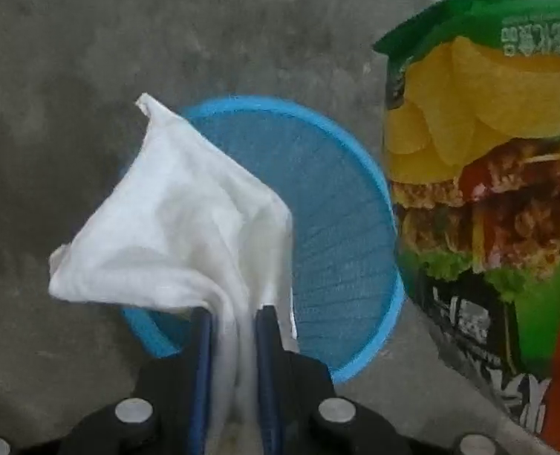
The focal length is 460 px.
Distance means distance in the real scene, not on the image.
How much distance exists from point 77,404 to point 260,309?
0.406m

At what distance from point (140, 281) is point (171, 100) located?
49.7 cm

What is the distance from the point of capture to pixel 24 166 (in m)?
0.484

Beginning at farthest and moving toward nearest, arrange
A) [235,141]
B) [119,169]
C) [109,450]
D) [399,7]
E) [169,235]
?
[399,7]
[119,169]
[235,141]
[169,235]
[109,450]

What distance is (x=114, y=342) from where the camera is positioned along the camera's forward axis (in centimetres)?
47.1

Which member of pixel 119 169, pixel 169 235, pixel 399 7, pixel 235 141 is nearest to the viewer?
pixel 169 235

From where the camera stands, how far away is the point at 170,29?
61.7 cm

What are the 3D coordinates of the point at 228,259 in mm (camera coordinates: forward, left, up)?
(141, 16, -10)

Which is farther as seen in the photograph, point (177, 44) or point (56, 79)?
point (177, 44)

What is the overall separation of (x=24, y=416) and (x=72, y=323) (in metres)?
0.120

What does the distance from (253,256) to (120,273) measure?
0.042 m

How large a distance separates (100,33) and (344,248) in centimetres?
44.7

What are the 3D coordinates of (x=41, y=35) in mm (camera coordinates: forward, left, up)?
(540, 328, 271)

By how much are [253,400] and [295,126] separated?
31.2cm

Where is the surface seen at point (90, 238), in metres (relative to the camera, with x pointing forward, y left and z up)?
(0.137, 0.060, -0.004)

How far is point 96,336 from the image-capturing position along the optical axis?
0.465 metres

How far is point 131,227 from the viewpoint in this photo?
0.470 feet

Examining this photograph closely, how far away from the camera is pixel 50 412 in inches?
16.59

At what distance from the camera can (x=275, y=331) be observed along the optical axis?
11.6 cm

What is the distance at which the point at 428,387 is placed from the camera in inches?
23.55

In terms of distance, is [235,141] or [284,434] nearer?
[284,434]

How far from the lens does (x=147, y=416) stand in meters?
0.078

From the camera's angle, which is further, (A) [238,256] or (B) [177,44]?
(B) [177,44]
